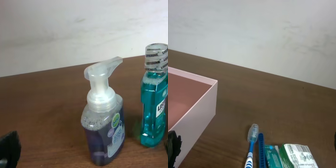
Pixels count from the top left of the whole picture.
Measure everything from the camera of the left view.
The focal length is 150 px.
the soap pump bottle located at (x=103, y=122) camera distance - 20.3 centimeters.
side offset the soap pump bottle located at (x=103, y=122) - Right 1.3 centimeters.
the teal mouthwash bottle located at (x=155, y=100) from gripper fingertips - 14.5 centimeters.
